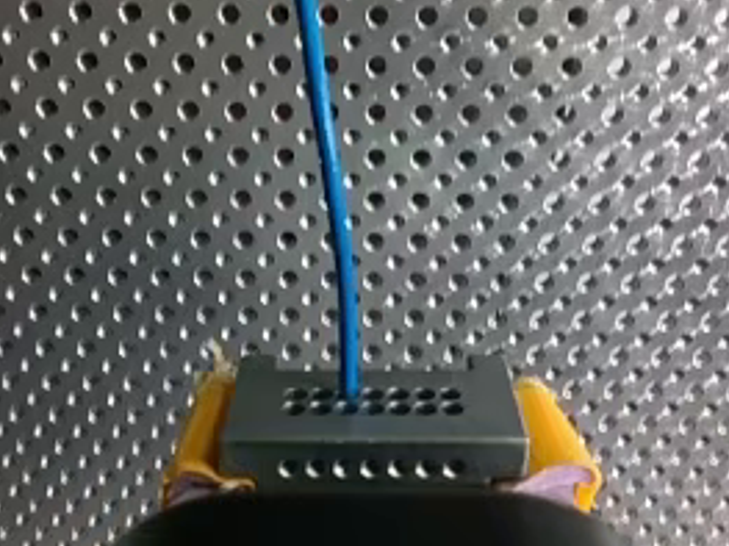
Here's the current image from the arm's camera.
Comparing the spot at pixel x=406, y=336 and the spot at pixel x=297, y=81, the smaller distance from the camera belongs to the spot at pixel x=297, y=81.
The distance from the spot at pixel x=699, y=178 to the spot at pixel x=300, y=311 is 19.0 cm.
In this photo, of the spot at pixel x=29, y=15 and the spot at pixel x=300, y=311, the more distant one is the spot at pixel x=300, y=311.
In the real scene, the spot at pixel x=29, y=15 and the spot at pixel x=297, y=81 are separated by 11.2 cm, point to point.
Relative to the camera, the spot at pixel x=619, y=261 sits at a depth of 38.7 cm.
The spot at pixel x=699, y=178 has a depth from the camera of 37.0 cm.
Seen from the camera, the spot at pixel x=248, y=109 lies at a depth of 35.7 cm.
